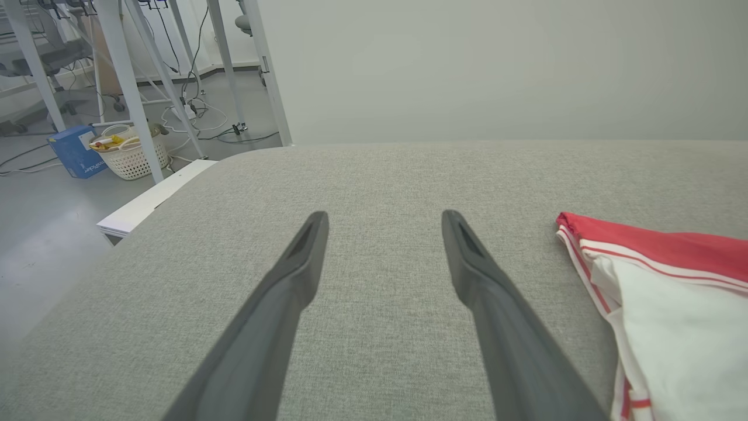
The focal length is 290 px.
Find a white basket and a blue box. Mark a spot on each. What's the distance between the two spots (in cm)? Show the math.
White basket: pixel (132, 158), depth ≈ 117.4 cm
Blue box: pixel (76, 152), depth ≈ 123.5 cm
Gap in the image plane ≈ 34.0 cm
Depth gap = 123.5 − 117.4 = 6.1 cm
Straight-line distance = √(gap in the image plane² + depth gap²) = √(34.0² + 6.1²) = 34.5 cm
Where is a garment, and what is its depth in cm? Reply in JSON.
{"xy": [672, 292], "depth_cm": 16.9}
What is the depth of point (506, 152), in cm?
38.9
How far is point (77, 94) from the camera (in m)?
2.26
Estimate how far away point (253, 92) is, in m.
2.23
